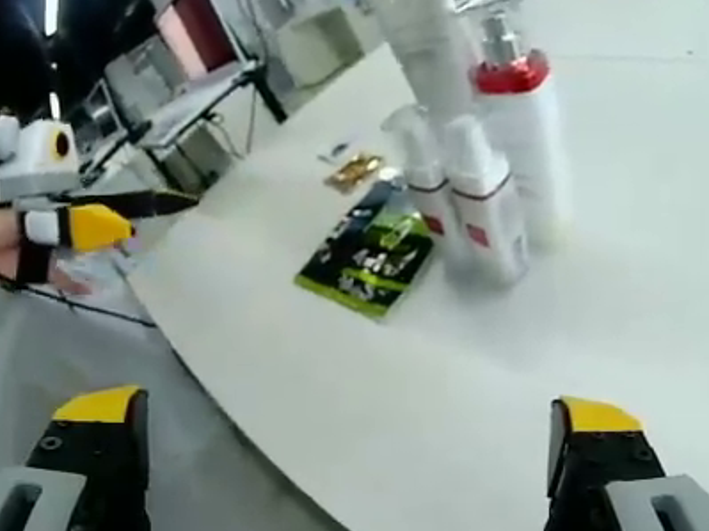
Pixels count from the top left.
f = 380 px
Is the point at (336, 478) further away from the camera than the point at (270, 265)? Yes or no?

no

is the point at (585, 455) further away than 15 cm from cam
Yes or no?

no

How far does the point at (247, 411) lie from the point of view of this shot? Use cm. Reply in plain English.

26.1 cm, roughly.

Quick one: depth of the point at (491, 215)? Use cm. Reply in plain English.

Roughly 19.0 cm.

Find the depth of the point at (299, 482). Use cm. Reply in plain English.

Approximately 20.4 cm.

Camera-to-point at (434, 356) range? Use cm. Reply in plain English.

Maybe 23.0 cm.

